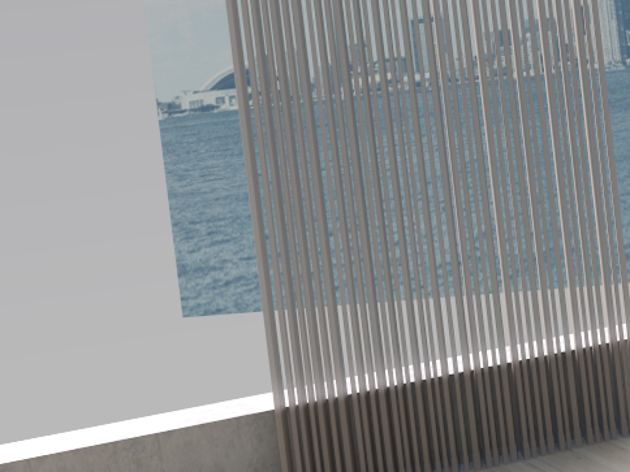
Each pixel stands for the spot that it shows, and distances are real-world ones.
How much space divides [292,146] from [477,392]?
891 mm

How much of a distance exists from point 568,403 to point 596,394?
98mm

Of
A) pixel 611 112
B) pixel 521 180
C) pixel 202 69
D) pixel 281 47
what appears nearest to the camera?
pixel 281 47

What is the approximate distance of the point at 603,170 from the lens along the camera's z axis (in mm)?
3354

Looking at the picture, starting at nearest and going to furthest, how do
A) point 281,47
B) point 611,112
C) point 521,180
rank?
1. point 281,47
2. point 521,180
3. point 611,112

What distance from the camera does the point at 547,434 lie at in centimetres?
336

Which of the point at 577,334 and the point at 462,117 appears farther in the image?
the point at 462,117

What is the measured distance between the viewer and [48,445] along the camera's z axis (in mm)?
3069

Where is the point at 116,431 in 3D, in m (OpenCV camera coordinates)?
(-0.53, 0.52, 3.13)

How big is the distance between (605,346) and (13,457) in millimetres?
1680

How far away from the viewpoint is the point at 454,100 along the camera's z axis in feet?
10.5

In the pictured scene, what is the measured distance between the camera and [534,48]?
3.26m

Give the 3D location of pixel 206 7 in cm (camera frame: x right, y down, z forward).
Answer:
(-319, -671, 3337)

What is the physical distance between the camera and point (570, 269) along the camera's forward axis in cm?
334

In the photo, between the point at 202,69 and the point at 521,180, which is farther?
the point at 202,69

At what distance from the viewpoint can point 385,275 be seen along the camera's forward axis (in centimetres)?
316

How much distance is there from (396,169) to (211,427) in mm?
853

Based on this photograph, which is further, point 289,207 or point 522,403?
point 522,403

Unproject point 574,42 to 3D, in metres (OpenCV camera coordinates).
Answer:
(7.11, -5.32, 31.49)

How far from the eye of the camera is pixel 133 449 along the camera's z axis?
10.0 ft

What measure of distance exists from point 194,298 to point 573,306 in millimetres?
31658

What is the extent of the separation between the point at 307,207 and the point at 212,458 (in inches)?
28.2

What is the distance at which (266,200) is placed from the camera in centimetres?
304
